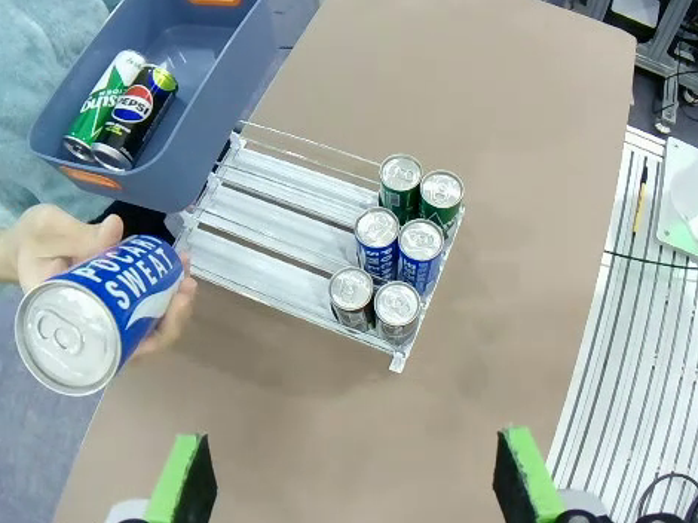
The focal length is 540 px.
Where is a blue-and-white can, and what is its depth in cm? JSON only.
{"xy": [421, 236], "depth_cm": 59.5}
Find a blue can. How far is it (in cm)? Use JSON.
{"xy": [377, 226], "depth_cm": 60.5}
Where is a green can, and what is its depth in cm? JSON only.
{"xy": [401, 173], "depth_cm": 62.9}
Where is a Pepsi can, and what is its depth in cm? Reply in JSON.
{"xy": [140, 107], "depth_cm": 51.8}
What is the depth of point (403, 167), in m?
0.632
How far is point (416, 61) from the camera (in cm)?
86.7
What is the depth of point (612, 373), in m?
0.799
